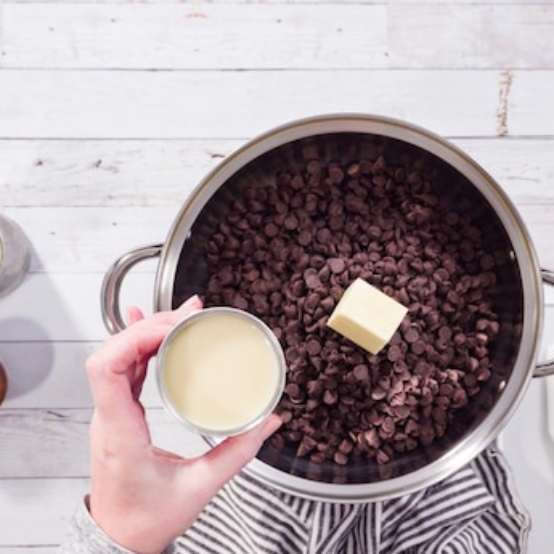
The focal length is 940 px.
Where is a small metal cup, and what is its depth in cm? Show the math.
Pixel: (222, 352)
Edges: (158, 386), (283, 354)
Size in pixels = sqrt((283 - 158)^2 + (386 - 354)^2) = 129 px
Physical size ≈ 8.0 cm
Depth = focal length * physical size / size in pixels = 940 * 8.0 / 129 = 58.3 cm
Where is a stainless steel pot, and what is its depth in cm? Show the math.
Pixel: (352, 148)
Edges: (203, 182), (525, 389)
Size in pixels = sqrt((525 - 203)^2 + (389 - 182)^2) = 383 px
Physical size ≈ 25.8 cm
Depth = focal length * physical size / size in pixels = 940 * 25.8 / 383 = 63.3 cm
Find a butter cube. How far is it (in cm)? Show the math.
Pixel: (366, 317)
Edges: (336, 305), (397, 328)
Size in pixels = sqrt((397 - 336)^2 + (328 - 305)^2) = 65 px
Physical size ≈ 4.3 cm
Depth = focal length * physical size / size in pixels = 940 * 4.3 / 65 = 62.2 cm
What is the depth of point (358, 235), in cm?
67.0
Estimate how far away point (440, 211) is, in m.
0.67
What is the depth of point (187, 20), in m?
0.81
